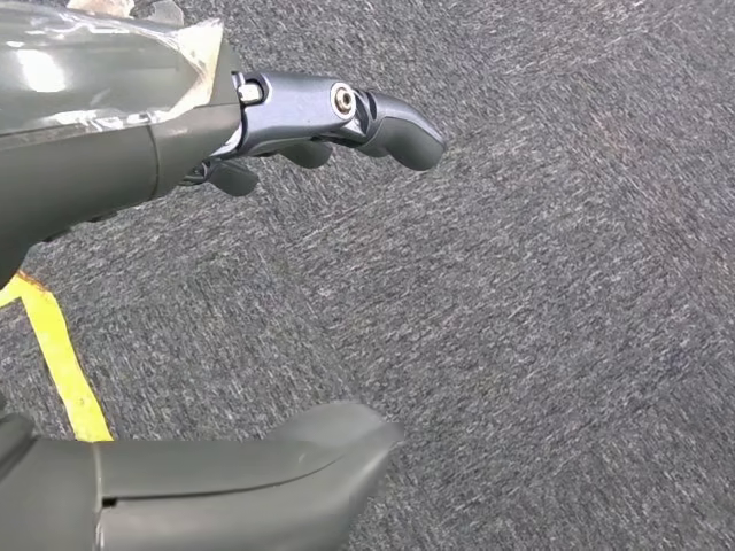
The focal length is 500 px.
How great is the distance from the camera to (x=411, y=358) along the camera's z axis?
0.47 m

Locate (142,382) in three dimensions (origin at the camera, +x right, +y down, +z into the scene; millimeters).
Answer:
(-191, 91, 403)

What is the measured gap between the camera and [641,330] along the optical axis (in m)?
0.51

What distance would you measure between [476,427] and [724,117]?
0.45m

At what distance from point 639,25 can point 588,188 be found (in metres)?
0.23

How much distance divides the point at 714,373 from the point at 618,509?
167 millimetres

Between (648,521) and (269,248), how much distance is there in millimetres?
422

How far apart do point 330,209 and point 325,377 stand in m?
0.16

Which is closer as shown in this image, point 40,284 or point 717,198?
point 40,284

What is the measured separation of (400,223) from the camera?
49.9 cm

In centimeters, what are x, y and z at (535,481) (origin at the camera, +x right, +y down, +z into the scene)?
(15.0, 18.5, 45.5)

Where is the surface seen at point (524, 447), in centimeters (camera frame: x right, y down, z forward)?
(14.2, 15.7, 46.2)

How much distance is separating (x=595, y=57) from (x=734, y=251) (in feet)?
0.84

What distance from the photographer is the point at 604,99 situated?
22.46 inches

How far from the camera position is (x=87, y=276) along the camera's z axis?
411 millimetres

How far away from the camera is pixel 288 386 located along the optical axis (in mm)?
435

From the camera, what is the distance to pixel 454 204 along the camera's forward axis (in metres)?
0.52

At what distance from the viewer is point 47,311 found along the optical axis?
1.303ft

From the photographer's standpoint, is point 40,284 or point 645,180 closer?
point 40,284

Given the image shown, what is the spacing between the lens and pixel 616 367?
0.49m
